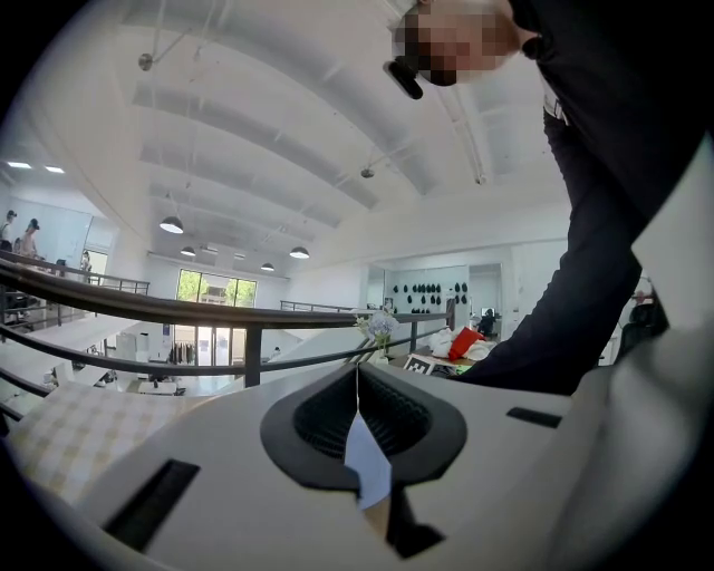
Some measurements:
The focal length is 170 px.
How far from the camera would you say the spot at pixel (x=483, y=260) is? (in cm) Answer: Estimated at 388.6 centimeters.
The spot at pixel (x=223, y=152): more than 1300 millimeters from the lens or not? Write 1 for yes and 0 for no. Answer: 1
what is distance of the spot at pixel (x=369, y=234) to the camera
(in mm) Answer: The camera is 4262 millimeters from the spot at pixel (x=369, y=234).
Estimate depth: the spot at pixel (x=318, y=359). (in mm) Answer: Roughly 783 millimeters from the viewpoint.
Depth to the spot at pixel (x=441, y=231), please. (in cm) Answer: Approximately 302.3 centimeters.
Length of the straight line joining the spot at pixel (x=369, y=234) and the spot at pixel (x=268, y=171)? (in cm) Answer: My estimate is 283.2 centimeters.
